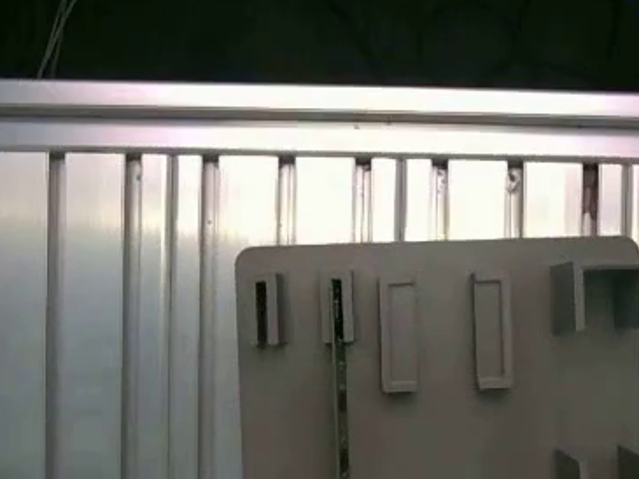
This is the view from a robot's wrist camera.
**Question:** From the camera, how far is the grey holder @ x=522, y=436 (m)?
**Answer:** Approx. 0.338 m.

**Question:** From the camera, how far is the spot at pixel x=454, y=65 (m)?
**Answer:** Approx. 1.212 m.

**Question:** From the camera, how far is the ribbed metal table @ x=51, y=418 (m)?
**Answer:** Approx. 0.366 m.

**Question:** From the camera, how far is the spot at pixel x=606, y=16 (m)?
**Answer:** Approx. 1.203 m.

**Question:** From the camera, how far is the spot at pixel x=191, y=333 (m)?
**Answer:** Approx. 0.365 m.

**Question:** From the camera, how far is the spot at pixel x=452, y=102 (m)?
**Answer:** Approx. 0.366 m.

